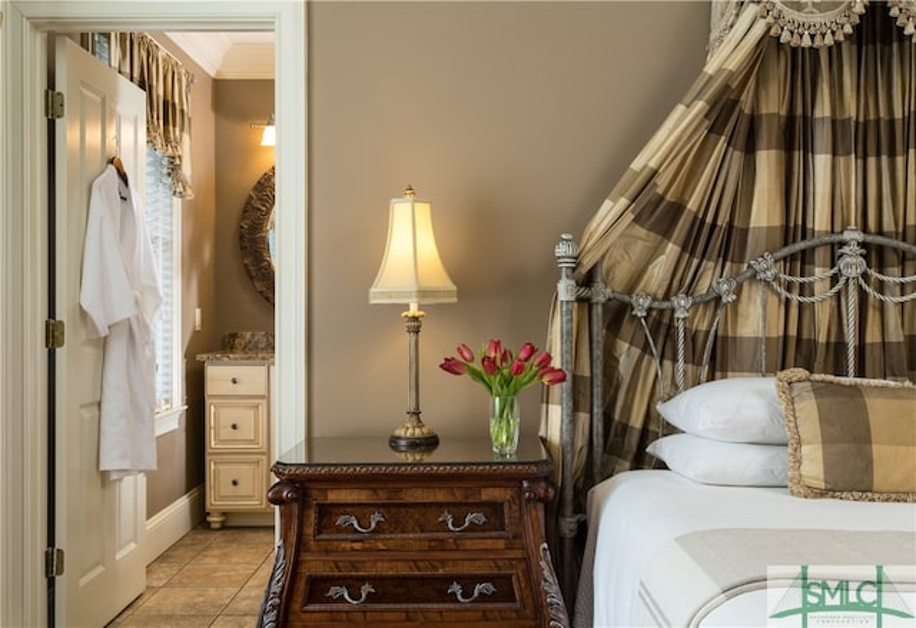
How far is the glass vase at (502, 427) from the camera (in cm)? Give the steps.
Edge pixels: (504, 396), (504, 458)
Physical span ≈ 17.3 cm
Span in the image = 458 - 396 = 62 px
Focal length ≈ 870 px
Distance from the camera = focal length * physical span / span in the image = 870 * 17.3 / 62 = 242.8 cm
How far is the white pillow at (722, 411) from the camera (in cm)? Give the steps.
Edge pixels: (656, 410), (782, 410)
Physical span ≈ 33.8 cm
Span in the image = 782 - 656 = 126 px
Distance from the camera = focal length * physical span / span in the image = 870 * 33.8 / 126 = 233.4 cm
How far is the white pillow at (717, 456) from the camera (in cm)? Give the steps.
Edge pixels: (647, 451), (788, 470)
Physical span ≈ 38.3 cm
Span in the image = sqrt((788 - 647)^2 + (470 - 451)^2) = 142 px
Distance from the camera = focal length * physical span / span in the image = 870 * 38.3 / 142 = 234.7 cm
